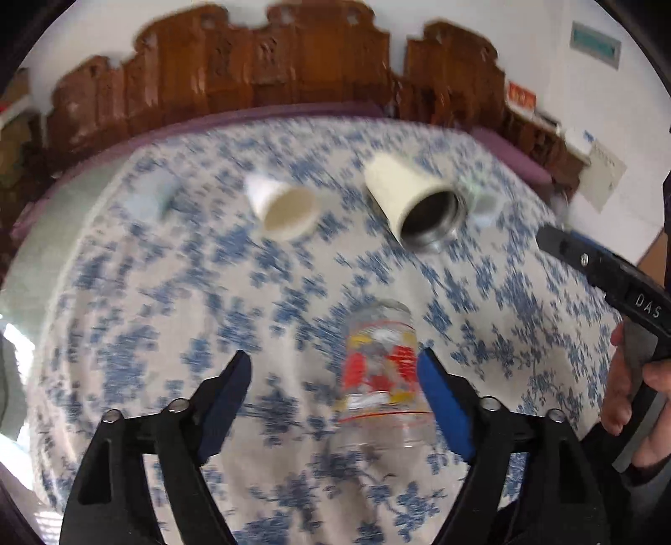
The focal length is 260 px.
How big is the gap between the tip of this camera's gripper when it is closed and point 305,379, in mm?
87

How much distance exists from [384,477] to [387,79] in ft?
4.720

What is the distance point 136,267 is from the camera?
0.255 meters

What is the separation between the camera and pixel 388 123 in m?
0.602

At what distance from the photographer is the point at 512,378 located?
0.678ft

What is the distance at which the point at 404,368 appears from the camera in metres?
0.153

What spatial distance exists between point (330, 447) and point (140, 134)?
5.012 feet

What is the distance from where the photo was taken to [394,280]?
0.272m

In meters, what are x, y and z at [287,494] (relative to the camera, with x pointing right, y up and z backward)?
(-0.035, -0.156, -0.143)

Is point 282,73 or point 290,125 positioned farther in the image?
point 282,73

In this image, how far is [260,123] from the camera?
0.546 metres

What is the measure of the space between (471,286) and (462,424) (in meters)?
0.247

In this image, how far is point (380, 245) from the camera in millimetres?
300

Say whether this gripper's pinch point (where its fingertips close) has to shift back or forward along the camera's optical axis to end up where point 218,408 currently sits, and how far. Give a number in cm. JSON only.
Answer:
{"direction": "back", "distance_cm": 6.0}

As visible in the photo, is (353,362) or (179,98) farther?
(179,98)

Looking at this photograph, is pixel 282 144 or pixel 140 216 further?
pixel 282 144

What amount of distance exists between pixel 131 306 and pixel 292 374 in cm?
20.0

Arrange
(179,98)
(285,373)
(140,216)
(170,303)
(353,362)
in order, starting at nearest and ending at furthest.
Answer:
(353,362), (285,373), (170,303), (140,216), (179,98)

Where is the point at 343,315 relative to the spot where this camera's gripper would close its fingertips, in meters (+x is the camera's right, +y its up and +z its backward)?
(0.009, 0.006, -0.111)

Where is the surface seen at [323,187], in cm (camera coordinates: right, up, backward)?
(-1.7, 14.5, -36.7)

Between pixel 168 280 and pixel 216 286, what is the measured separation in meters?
0.065

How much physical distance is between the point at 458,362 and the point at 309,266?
0.181m

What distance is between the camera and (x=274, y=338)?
0.222 m

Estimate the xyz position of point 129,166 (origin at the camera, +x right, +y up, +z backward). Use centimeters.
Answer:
(-49.0, 28.2, -42.1)

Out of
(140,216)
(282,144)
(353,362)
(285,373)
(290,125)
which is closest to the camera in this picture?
(353,362)

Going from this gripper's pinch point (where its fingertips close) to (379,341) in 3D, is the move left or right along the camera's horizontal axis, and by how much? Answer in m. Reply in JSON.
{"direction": "right", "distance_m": 0.030}

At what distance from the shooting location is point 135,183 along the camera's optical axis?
1.223 feet
